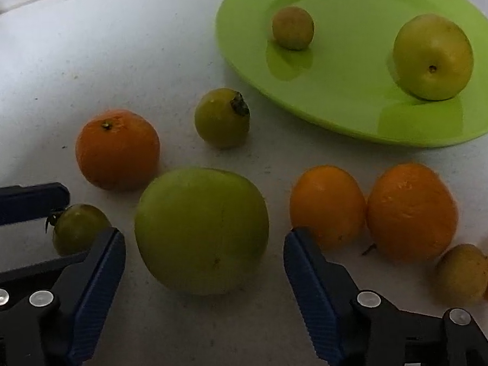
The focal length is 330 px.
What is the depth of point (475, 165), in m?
0.136
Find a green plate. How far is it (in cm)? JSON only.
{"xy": [339, 84], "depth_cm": 18.0}
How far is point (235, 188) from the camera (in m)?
0.109
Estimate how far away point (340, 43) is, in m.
0.205
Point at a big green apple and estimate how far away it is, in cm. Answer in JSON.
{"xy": [200, 224], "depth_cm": 10.2}
